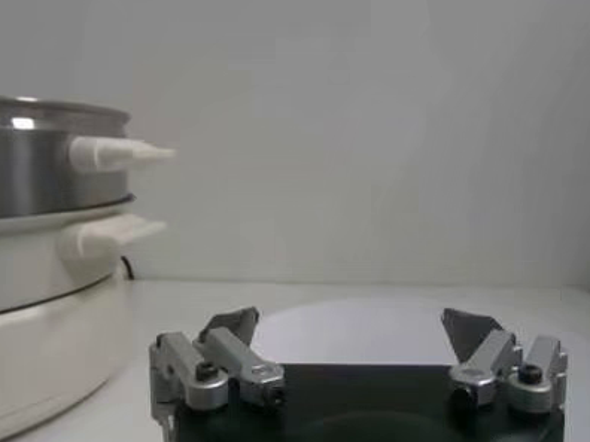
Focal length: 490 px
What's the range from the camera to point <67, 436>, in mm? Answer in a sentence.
The range from the camera to point <67, 436> is 342 mm.

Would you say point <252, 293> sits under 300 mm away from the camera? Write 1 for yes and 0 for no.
0

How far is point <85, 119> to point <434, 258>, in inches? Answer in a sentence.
Measured in 3D, the distance from point <85, 119> to point <434, 258> is 19.0 in.

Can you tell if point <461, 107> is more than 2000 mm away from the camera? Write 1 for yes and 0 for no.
0

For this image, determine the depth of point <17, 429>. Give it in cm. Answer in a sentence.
The distance between the lens and point <17, 429> is 32.4 cm.

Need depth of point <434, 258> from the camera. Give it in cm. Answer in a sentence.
From where the picture was taken, point <434, 258> is about 66.7 cm away.

